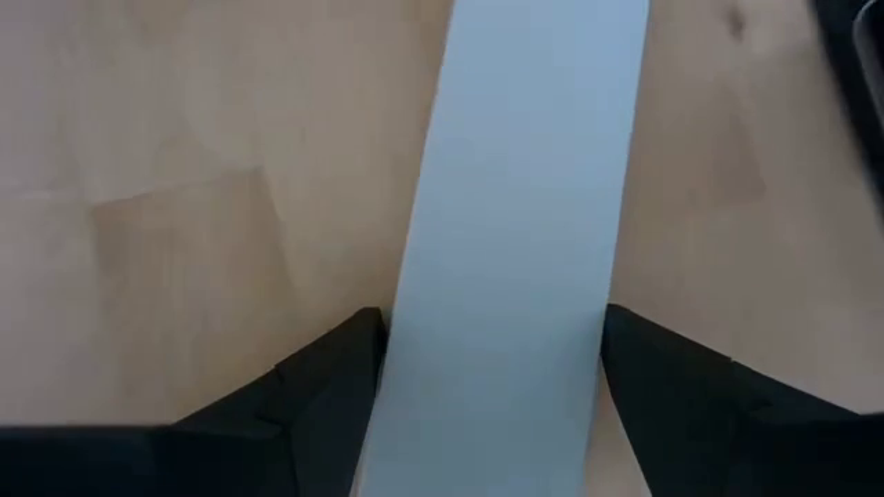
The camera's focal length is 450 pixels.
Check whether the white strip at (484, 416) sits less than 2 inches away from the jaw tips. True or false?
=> true
